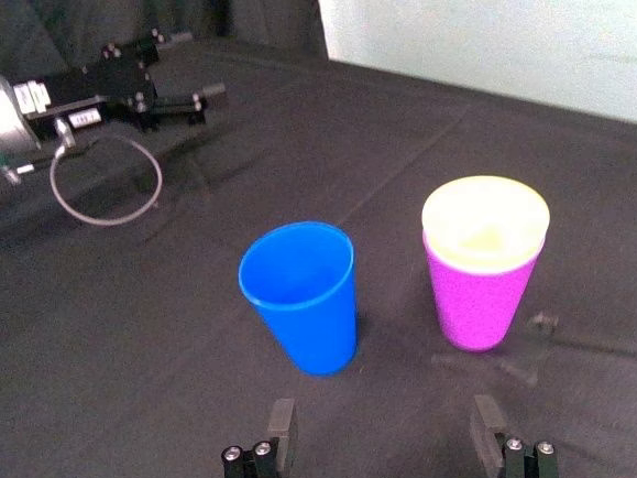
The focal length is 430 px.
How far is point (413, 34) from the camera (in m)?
0.845
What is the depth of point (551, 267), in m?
0.317
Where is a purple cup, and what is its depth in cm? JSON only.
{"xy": [480, 308], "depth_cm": 23.7}
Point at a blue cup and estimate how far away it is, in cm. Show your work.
Position in the image: (303, 291)
Opposite edges: (294, 223), (300, 369)
Size in the image = √((300 - 294)² + (369 - 223)²) = 146 px
True size ≈ 9.2 cm
Distance from the camera = focal length · true size / size in the image = 430 · 9.2 / 146 = 27.1 cm
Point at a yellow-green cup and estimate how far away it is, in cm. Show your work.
Position in the image: (484, 221)
Opposite edges: (423, 236), (528, 281)
Size in the image = √((528 - 423)² + (281 - 236)²) = 114 px
True size ≈ 6.0 cm
Distance from the camera = focal length · true size / size in the image = 430 · 6.0 / 114 = 22.6 cm
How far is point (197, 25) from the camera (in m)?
0.799
